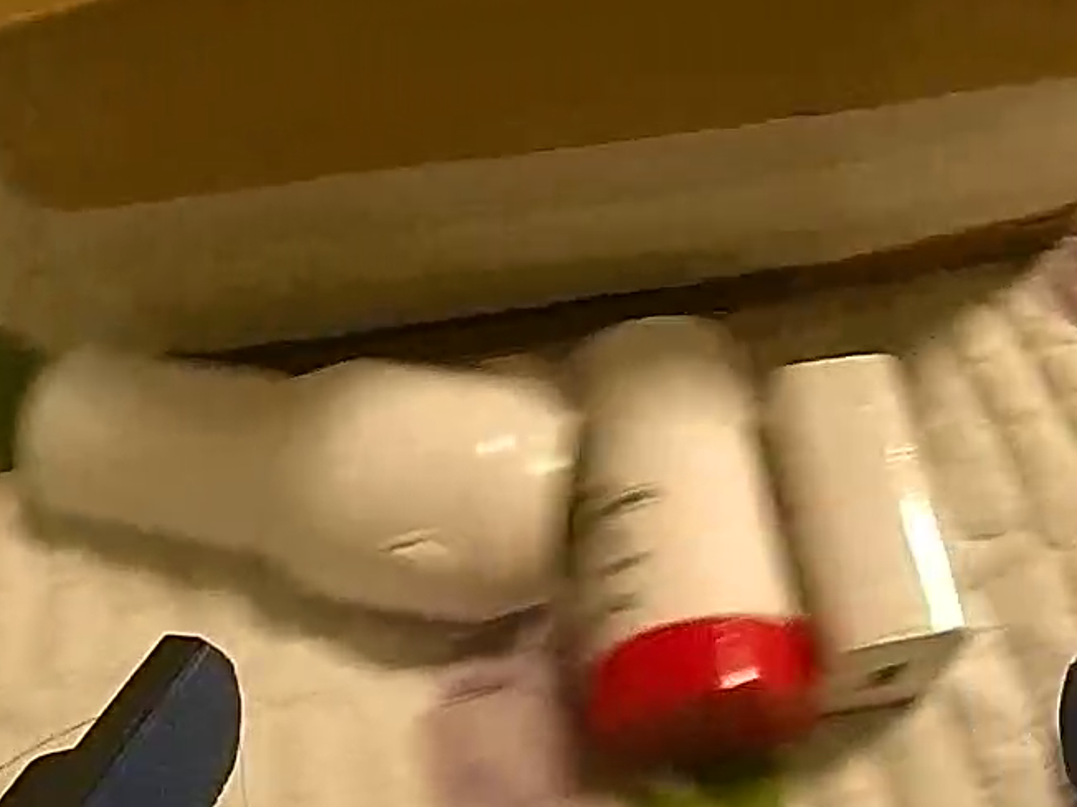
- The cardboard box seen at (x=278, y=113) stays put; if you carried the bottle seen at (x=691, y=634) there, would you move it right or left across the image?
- left
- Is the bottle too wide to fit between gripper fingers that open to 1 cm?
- yes
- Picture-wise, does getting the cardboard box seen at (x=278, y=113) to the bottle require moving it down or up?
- down
